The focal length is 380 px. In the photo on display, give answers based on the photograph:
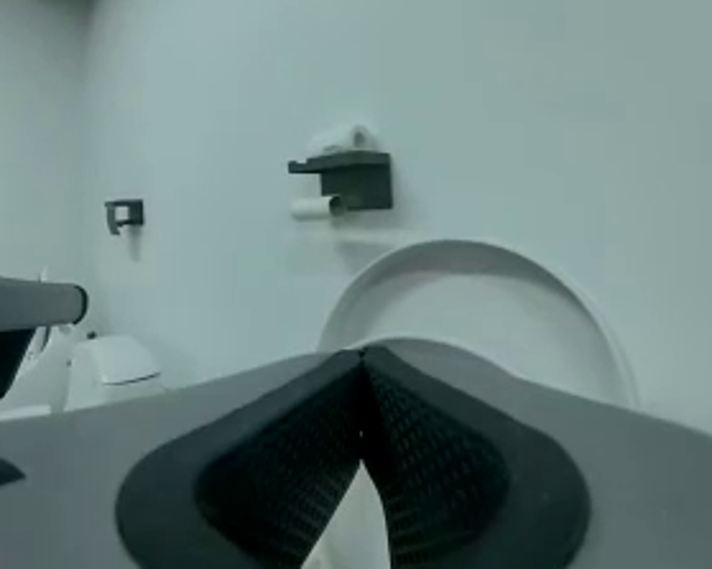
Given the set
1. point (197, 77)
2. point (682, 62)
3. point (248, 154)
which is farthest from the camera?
point (197, 77)

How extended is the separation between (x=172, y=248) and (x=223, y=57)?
635 mm

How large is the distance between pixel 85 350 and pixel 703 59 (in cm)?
151.1

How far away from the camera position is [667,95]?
0.36 metres

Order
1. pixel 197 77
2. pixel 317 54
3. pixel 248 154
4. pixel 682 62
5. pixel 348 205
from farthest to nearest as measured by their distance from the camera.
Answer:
1. pixel 197 77
2. pixel 248 154
3. pixel 317 54
4. pixel 348 205
5. pixel 682 62

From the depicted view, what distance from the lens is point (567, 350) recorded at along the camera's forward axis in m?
0.34

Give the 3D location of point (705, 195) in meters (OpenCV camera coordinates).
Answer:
(0.421, -0.077, 0.364)

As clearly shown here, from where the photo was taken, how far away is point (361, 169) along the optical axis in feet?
2.11

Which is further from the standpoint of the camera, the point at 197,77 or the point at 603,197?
the point at 197,77

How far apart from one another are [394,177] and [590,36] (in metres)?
0.38

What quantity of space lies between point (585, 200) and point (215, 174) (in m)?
0.89

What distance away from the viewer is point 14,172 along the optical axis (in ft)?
5.69

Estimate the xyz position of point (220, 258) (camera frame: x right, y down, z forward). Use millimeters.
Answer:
(-364, -58, 1027)

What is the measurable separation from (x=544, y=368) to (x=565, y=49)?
16.10 inches

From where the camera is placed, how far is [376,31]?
0.59 metres

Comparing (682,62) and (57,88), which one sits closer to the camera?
(682,62)

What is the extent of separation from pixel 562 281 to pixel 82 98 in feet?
8.58

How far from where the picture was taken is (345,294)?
45.1cm

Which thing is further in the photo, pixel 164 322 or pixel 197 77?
pixel 164 322

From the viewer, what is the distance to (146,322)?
4.719ft

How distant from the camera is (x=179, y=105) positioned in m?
1.07

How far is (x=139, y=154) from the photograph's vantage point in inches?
51.85

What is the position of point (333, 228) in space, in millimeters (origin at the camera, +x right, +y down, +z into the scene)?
(-45, -107, 749)
